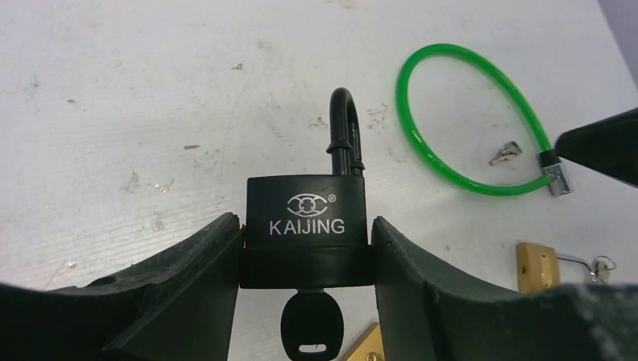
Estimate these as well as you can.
The camera is separated from pixel (434, 102) by 385 millimetres.
Seen from the camera, pixel (390, 203) lies further off than pixel (37, 140) by about 89 millimetres.
In this image, the depth of pixel (545, 287) is roughly 355 millimetres.
As the crow flies, pixel (390, 203) to pixel (296, 87) is 152 millimetres.
The camera is separated from pixel (296, 87) by 328 millimetres.
In camera coordinates, pixel (265, 77) has a depth of 320 millimetres.
The z-distance from the camera to pixel (576, 129) is 185 millimetres.
